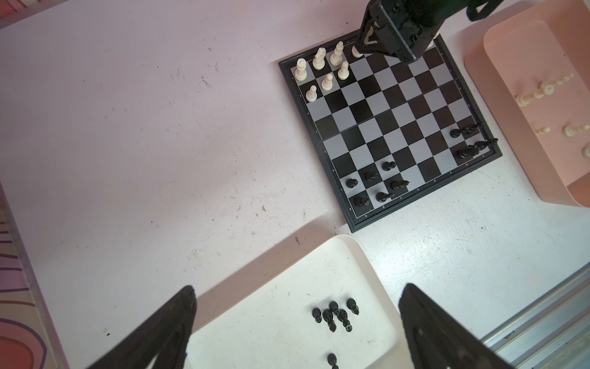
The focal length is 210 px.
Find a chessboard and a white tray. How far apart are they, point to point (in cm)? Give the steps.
Chessboard: at (388, 116), depth ≈ 29.9 cm
White tray: at (267, 333), depth ≈ 27.6 cm
Difference across the image ≈ 32.8 cm
Depth difference = 29.9 − 27.6 = 2.3 cm
Straight-line distance = √(difference across the image² + depth difference²) = √(32.8² + 2.3²) = 32.9 cm
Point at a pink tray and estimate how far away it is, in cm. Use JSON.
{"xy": [535, 48], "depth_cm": 34.5}
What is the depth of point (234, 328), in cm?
27.5
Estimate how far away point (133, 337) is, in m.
0.067
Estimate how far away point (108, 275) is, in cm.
27.8
